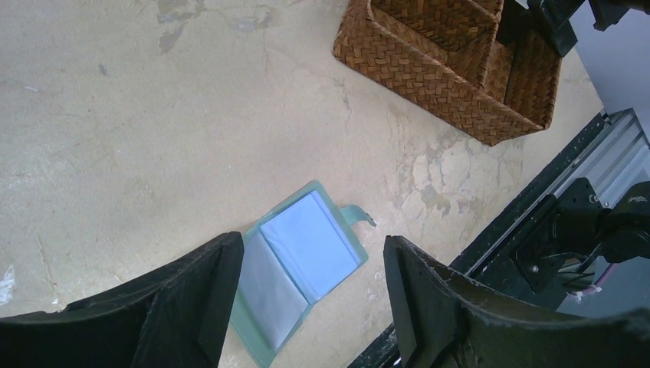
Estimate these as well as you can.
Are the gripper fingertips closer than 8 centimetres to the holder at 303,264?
no
